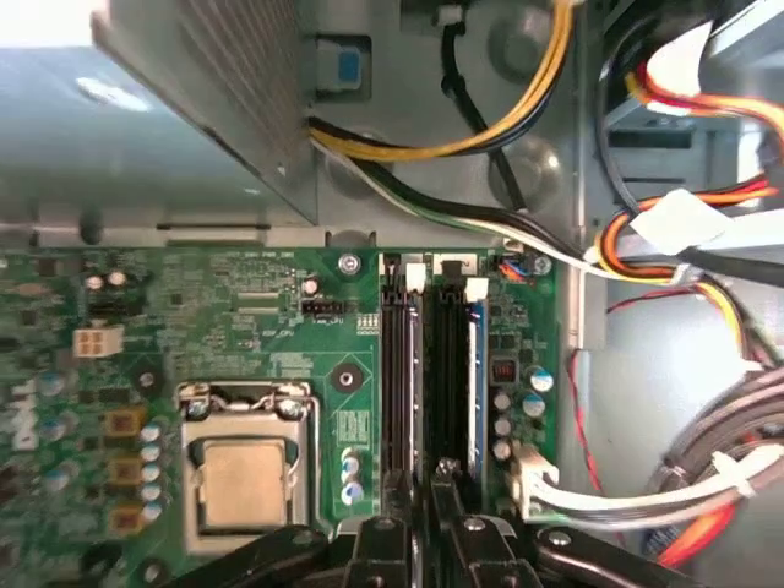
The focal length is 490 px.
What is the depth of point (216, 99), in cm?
7.1
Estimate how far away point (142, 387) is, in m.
0.183
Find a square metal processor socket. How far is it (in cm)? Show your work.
Pixel: (243, 471)
Endpoints: (243, 439), (243, 528)
Size in pixels = 528 - 439 = 89 px
Real size ≈ 3.4 cm
Depth = focal length · real size / size in pixels = 490 · 3.4 / 89 = 18.7 cm
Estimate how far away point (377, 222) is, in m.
0.194
